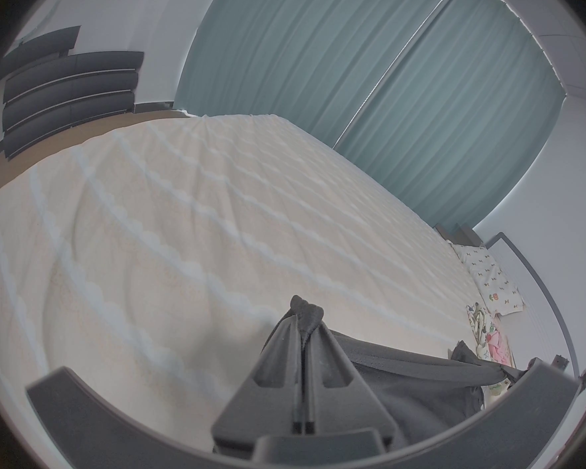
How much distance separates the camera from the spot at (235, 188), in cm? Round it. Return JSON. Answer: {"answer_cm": 27}
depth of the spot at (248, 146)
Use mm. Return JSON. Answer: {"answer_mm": 415}
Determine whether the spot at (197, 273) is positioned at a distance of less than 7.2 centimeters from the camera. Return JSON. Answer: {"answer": false}
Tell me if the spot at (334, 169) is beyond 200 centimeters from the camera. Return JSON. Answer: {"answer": false}
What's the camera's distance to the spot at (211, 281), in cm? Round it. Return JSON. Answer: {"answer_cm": 16}
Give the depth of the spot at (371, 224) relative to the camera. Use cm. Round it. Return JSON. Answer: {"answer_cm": 44}
